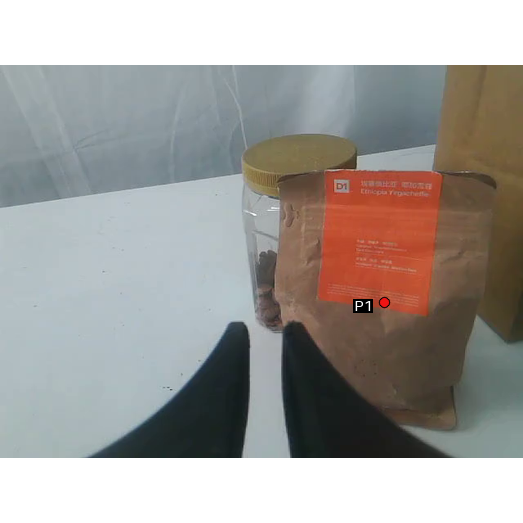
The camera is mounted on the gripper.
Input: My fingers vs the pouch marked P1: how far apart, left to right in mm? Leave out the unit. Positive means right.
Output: +75
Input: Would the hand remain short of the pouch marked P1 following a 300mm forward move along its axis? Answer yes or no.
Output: No.
